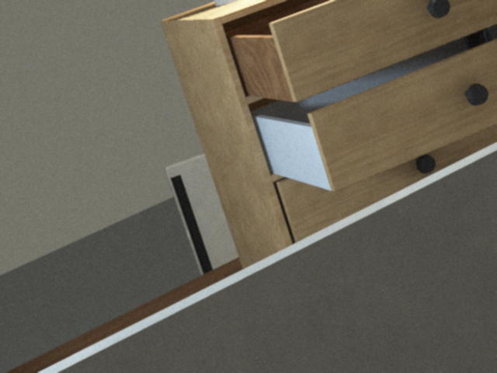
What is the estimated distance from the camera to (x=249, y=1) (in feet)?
5.392

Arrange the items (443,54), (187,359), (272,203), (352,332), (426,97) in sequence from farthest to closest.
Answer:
1. (443,54)
2. (272,203)
3. (426,97)
4. (352,332)
5. (187,359)

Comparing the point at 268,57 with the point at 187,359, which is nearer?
the point at 187,359

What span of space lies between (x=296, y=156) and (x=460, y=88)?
8.82 inches

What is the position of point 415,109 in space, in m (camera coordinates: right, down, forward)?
(0.206, -0.096, 1.452)

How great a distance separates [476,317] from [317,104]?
0.662 metres

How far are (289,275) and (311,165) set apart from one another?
0.518 metres

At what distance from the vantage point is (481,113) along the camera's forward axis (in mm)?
1486

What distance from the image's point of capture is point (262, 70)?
59.43 inches

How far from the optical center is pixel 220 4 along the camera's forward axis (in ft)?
5.653

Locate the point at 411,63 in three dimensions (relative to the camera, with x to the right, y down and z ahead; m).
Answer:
(0.240, -0.181, 1.728)

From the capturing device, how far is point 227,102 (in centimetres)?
163.8

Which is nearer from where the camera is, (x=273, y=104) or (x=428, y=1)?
(x=428, y=1)

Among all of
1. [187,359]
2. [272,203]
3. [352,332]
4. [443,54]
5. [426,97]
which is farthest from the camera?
[443,54]

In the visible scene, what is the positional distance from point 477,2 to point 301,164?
30.5 centimetres

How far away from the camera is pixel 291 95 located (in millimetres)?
1442

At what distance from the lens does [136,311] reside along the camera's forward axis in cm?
238.9

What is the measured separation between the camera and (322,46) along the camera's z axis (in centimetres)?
143.6

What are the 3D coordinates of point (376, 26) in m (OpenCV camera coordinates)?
(0.159, -0.199, 1.458)

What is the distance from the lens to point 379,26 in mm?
1459

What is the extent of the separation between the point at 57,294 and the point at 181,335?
455.8 centimetres

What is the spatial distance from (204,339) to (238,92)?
2.281 feet

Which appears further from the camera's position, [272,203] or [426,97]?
[272,203]
